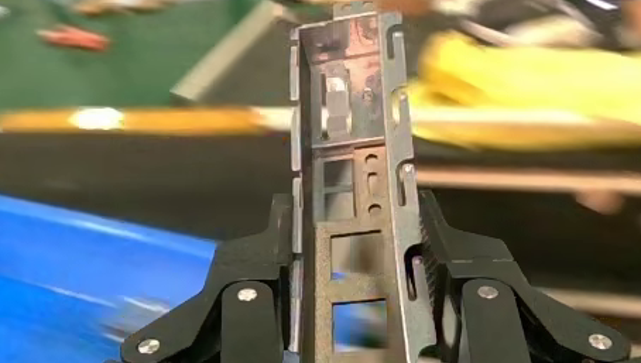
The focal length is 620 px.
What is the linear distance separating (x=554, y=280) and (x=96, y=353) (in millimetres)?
951

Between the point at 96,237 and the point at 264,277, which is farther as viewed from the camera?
the point at 96,237

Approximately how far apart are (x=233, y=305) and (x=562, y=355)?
0.061 metres

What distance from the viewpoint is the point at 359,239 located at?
0.166 metres

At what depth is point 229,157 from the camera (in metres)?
0.624

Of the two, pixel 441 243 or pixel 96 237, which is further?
pixel 96 237

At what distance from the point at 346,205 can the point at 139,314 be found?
1.009 ft

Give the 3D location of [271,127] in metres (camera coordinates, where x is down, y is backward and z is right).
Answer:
(-0.057, -0.668, -0.053)

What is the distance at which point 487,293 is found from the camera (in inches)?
4.70

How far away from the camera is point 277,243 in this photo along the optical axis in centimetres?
14.3

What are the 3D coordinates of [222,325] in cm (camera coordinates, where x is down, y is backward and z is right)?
(2.8, -12.0, -1.9)

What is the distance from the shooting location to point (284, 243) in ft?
0.469

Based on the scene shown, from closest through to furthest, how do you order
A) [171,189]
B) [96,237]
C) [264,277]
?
1. [264,277]
2. [96,237]
3. [171,189]

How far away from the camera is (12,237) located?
0.459 metres

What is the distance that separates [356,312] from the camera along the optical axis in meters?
0.160

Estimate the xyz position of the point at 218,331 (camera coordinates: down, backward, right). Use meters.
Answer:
(0.029, -0.119, -0.020)

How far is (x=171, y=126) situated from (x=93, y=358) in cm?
34.0

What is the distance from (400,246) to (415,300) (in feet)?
0.047

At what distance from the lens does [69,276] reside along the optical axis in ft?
1.492

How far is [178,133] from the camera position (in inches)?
26.57

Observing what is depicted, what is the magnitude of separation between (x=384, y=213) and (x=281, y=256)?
0.040 m

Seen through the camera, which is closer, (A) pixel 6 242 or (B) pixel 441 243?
(B) pixel 441 243

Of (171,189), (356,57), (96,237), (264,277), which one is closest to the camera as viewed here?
(264,277)
